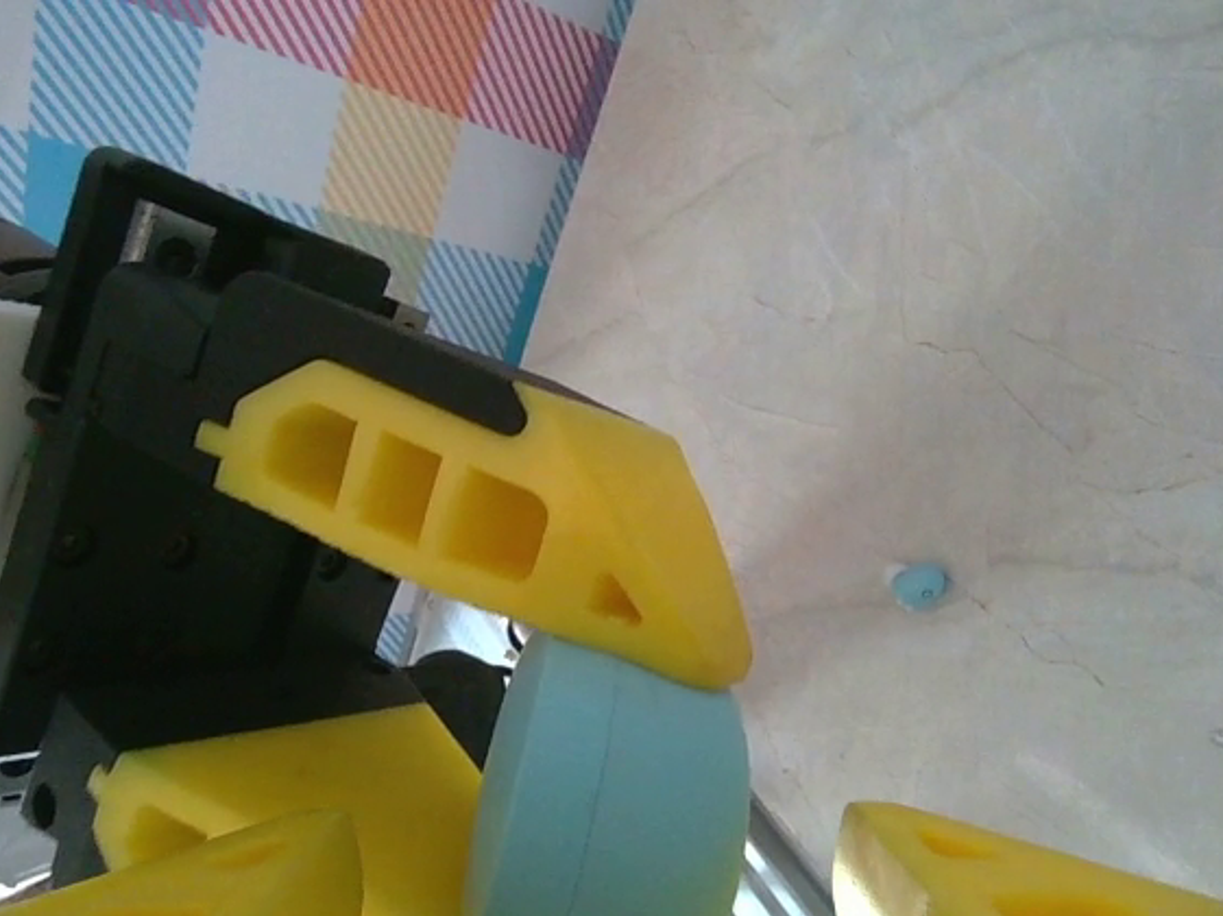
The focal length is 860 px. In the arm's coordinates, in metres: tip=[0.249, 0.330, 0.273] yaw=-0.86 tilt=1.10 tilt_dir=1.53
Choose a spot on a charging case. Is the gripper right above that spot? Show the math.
Charging case: pixel (602, 829)
Going straight down, the gripper lands at: (594, 849)
Gap right in the image ≈ 0.012 m
Gap up in the image ≈ 0.004 m
Image right, in the arm's axes = (cos(yaw), sin(yaw)) = (cos(-0.86), sin(-0.86)) = (0.652, -0.758)
Image up, in the arm's axes = (-sin(yaw), cos(yaw)) = (0.758, 0.652)
Move = gap right * image right + gap up * image up = 0.012 * (0.652, -0.758) + 0.004 * (0.758, 0.652) = (0.011, -0.006) m
New position = tip + move = (0.249, 0.330) + (0.011, -0.006) = (0.260, 0.324) m
Length of the move = sqrt(0.011^2 + (-0.006)^2) = 0.013 m
Lined up (within 0.02 m)? 0.013 < 0.02, so yes
